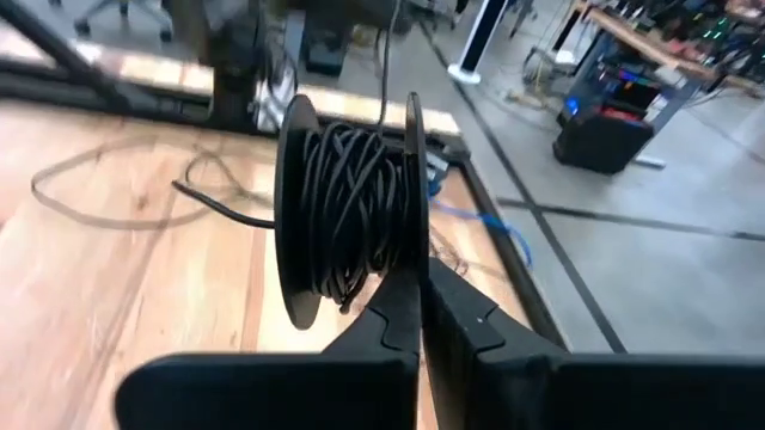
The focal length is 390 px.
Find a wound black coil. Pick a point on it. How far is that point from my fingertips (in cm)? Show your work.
Where the fingertips would meet: at (418, 277), depth ≈ 10.9 cm
Wound black coil: at (352, 185), depth ≈ 10.8 cm
Ahead = object depth - fingertip depth = 10.8 - 10.9 = -0.1 cm
Right of the fingertips ≈ -1.9 cm
Down from the fingertips ≈ -2.6 cm
Distance = √(ahead² + right² + down²) = √((-0.1)² + (-1.9)² + (-2.6)²) = 3.2 cm
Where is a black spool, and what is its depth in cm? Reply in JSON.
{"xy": [301, 298], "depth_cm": 11.4}
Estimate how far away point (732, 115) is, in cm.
438.5
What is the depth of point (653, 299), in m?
1.811
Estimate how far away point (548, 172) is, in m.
2.437
